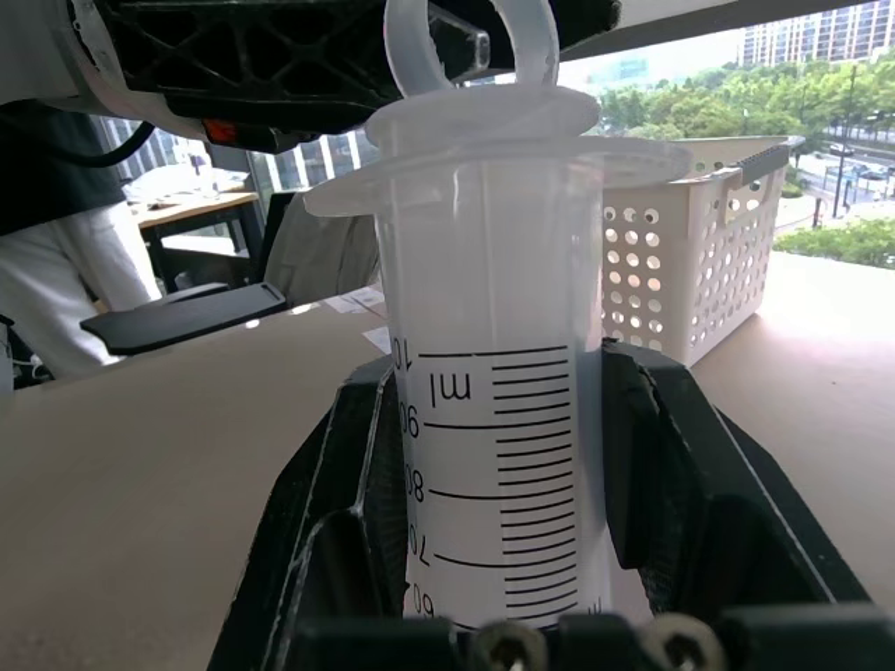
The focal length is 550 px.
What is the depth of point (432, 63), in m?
0.085
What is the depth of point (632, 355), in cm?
8.5
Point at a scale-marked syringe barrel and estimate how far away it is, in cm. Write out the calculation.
Location: (490, 243)
Edges: (400, 394), (597, 391)
Span in pixels = √((597 − 400)² + (394 − 391)²) = 197 px
Physical span ≈ 3.0 cm
Depth = focal length × physical span / span in pixels = 550 × 3.0 / 197 = 8.4 cm
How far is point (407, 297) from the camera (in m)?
0.084
